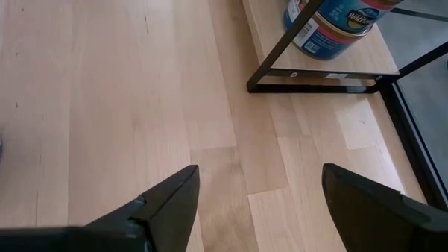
If I want the fingers aimed exactly at the contested salmon tin at column 322, row 40, how do I shift them without going forward?
right 2.8 inches, up 2.3 inches

Estimate the distance from the camera to the contested salmon tin at column 322, row 40.
9.3 inches

